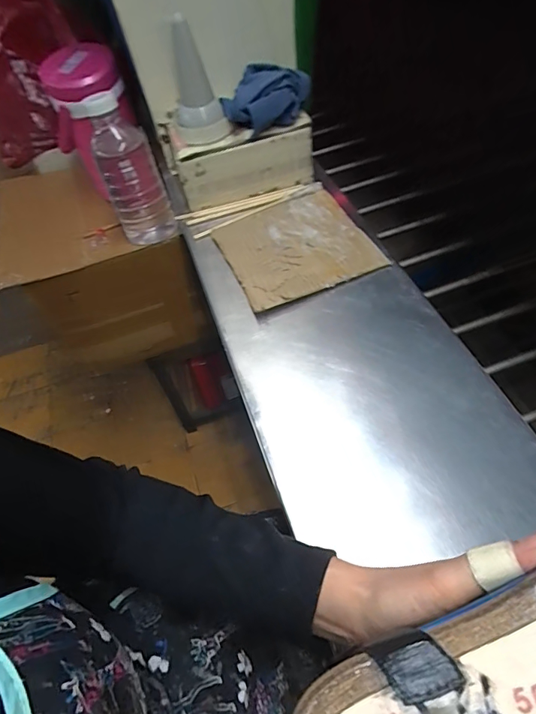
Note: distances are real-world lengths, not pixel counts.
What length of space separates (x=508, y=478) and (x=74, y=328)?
0.790 m

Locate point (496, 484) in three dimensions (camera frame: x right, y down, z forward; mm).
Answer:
(194, 108, 365)

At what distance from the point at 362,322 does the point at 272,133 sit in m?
0.306

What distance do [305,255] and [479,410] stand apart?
0.920ft

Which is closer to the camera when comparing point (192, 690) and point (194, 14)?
point (192, 690)

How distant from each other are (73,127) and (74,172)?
0.567 feet

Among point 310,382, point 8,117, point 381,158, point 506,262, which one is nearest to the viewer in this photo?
point 310,382

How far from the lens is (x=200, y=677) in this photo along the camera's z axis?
31.2cm

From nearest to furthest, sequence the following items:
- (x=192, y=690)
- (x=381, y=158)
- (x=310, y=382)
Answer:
(x=192, y=690)
(x=310, y=382)
(x=381, y=158)

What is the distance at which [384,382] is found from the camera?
0.441 m

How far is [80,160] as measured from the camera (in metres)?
0.853

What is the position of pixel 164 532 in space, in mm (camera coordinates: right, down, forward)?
(-72, 121, 296)

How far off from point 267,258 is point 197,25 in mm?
329

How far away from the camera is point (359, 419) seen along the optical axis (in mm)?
417

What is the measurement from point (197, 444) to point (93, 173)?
2.612 ft

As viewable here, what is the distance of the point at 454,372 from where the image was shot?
0.435 meters

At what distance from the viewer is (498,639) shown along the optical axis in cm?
18.5

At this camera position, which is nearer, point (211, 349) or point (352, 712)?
point (352, 712)

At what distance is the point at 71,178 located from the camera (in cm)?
93.4

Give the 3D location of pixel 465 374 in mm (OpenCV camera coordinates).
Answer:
(198, 18, 432)

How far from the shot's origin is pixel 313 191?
637 millimetres

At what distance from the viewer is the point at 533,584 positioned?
0.190 meters

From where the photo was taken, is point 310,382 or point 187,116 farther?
point 187,116
